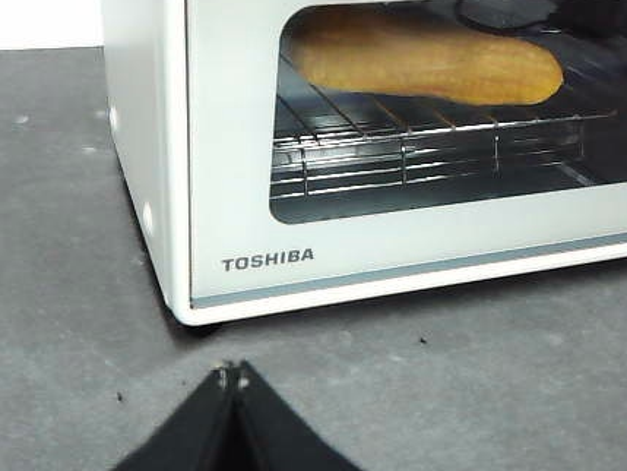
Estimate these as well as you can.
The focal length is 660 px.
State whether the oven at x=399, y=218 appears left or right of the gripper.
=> Right, judging by the image.
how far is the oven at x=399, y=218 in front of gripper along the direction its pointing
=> The oven at x=399, y=218 is 6.7 inches ahead.
